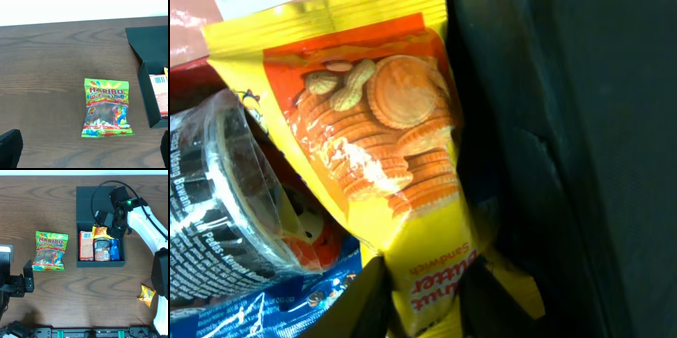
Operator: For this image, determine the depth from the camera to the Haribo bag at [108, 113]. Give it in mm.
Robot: 423mm
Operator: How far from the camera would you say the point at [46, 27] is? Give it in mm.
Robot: 663mm
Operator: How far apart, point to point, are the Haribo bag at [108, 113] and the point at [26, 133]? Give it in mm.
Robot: 243mm
